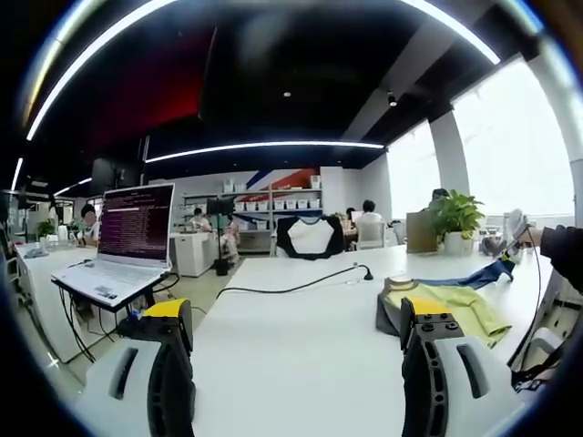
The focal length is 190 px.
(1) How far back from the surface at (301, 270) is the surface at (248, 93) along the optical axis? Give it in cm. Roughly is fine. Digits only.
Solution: 156
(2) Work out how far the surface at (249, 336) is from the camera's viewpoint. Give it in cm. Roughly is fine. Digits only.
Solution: 34
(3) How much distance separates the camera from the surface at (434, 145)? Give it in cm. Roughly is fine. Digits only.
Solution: 251
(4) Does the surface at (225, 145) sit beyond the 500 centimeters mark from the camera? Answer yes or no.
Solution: no
